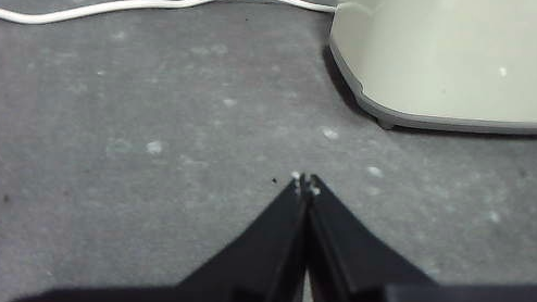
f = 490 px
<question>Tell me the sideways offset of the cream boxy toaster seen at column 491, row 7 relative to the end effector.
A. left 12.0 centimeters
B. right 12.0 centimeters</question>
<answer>B. right 12.0 centimeters</answer>
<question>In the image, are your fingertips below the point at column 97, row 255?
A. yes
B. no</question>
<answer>B. no</answer>
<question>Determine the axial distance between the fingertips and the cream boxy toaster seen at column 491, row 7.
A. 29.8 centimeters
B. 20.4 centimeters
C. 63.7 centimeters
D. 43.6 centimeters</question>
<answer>B. 20.4 centimeters</answer>
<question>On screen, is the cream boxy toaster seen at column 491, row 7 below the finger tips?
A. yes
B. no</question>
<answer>B. no</answer>
